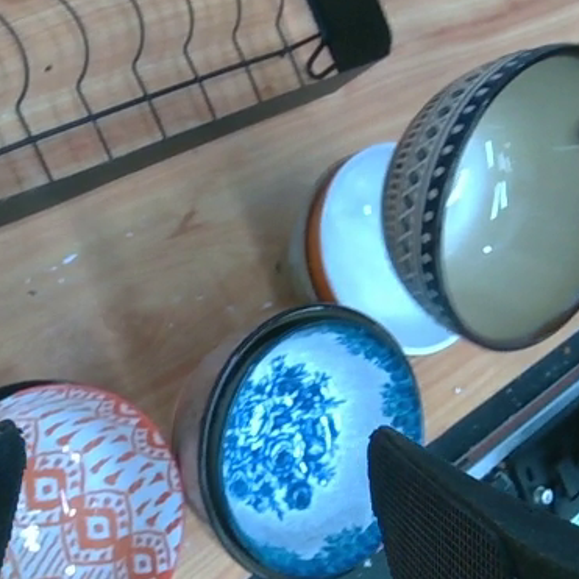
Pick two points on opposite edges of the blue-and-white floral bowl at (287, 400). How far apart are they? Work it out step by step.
Actual size ≈ 12.2 cm
Opposite edges: (244, 566), (341, 307)
Apparent size = √((341 - 244)² + (566 - 307)²) = 277 px
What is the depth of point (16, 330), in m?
0.353
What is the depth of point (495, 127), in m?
0.261
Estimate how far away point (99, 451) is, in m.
0.313
